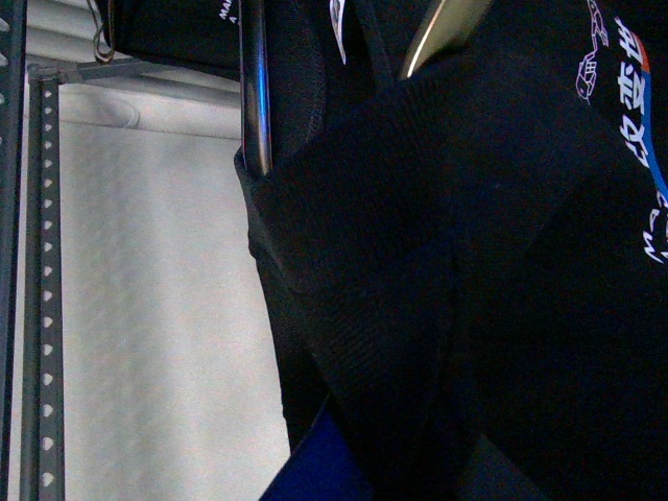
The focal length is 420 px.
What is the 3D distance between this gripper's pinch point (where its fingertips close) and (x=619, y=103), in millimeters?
207

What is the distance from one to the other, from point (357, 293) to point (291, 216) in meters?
0.016

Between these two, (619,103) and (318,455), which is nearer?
(318,455)

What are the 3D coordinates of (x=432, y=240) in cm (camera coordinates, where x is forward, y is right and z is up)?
(6.6, 1.6, 0.2)

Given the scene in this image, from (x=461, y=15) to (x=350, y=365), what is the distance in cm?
5.8

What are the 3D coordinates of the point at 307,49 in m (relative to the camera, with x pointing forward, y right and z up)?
(0.107, -0.007, 0.053)

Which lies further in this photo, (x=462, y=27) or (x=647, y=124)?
(x=647, y=124)

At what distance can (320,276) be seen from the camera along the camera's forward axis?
65 mm

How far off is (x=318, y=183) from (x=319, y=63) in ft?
0.180

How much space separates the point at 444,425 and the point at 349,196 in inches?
1.54

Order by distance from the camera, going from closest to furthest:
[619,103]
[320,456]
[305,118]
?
[320,456]
[305,118]
[619,103]

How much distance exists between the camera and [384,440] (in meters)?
0.067

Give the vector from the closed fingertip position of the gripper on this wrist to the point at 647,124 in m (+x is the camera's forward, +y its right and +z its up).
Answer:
(0.122, 0.161, 0.093)

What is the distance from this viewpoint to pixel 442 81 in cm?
6.6

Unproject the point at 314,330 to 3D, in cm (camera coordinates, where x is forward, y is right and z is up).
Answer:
(6.6, -0.3, -1.2)

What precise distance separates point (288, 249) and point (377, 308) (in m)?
0.017

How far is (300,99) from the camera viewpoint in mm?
108

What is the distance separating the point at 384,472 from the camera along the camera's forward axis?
0.069 m

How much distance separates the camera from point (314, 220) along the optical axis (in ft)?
0.210

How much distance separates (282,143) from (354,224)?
5.6 centimetres

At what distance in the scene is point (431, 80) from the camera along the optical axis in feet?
0.212

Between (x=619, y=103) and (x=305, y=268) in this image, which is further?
(x=619, y=103)

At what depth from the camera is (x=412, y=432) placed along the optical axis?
67 mm

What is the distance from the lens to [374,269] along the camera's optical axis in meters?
0.064

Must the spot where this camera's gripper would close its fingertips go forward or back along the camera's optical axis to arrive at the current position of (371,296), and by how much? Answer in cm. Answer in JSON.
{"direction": "back", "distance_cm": 3.8}

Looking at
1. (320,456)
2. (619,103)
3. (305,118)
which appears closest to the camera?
(320,456)
